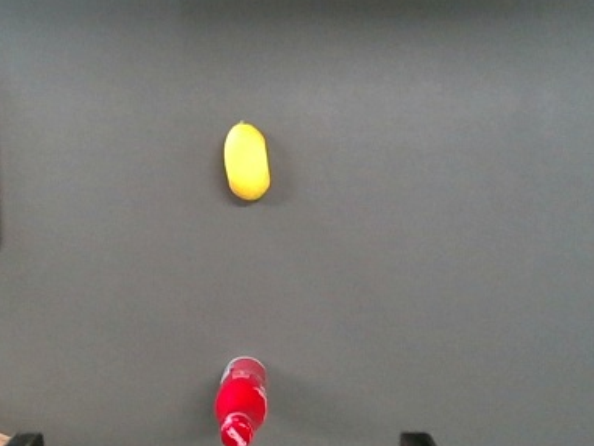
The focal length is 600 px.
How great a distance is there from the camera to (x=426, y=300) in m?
0.70

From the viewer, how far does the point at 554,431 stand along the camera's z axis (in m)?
0.71

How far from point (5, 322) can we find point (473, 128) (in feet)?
1.92

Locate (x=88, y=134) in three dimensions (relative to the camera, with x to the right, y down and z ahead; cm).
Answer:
(-24.2, -10.2, 68.1)

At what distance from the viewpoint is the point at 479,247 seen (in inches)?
27.95

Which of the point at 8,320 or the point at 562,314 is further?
the point at 562,314

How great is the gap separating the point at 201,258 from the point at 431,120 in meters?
0.31

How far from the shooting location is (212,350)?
68.6cm

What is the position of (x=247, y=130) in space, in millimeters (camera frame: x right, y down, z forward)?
(-56, -103, 668)

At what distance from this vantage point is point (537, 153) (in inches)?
28.22

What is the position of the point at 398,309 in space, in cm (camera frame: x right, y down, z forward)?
(11.6, 10.0, 70.2)

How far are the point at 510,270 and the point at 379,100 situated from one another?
24.8 cm

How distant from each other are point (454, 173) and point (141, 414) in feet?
1.50

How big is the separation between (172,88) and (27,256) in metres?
0.26

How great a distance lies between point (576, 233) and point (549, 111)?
0.14m

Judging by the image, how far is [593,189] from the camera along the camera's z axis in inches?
28.37

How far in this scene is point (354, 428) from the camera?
2.283 feet

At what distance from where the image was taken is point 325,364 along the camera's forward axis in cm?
69.5

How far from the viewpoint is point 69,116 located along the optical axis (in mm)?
680
